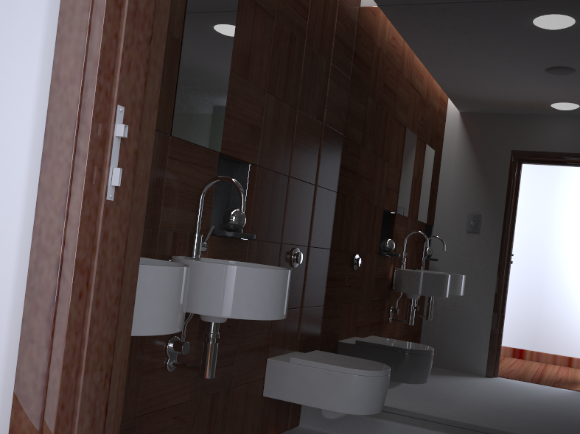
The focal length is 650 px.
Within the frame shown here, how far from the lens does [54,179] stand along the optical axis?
0.94 m

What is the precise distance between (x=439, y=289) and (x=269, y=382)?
3.32ft

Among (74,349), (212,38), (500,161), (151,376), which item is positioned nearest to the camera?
(74,349)

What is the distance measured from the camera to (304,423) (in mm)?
3424

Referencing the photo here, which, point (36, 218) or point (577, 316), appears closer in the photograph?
point (36, 218)

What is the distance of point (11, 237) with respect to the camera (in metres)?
1.03

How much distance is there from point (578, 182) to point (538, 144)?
0.27 m

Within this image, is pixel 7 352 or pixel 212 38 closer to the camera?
pixel 7 352

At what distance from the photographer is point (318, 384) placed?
9.56 feet

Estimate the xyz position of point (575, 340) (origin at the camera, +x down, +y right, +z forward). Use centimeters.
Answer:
(59, 136, 305)

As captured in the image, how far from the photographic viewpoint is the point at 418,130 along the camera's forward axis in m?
3.47

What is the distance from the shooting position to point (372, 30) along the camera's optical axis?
363cm

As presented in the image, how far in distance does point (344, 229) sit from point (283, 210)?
25.2 inches

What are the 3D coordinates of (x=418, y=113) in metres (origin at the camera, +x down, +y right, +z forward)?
(-0.55, 0.68, 3.48)

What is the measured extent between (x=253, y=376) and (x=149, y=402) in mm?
756

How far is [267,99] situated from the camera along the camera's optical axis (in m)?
2.82

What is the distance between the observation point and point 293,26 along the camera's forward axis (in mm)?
2989

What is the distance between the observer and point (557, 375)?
3.07 meters

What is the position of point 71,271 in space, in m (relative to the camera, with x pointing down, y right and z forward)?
(0.08, -0.30, 0.91)

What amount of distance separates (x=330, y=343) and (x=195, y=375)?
123 centimetres

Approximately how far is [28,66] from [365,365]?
2269mm

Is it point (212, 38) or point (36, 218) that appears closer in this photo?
point (36, 218)

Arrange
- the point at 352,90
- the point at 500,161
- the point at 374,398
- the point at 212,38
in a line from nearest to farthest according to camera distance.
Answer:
1. the point at 212,38
2. the point at 374,398
3. the point at 500,161
4. the point at 352,90
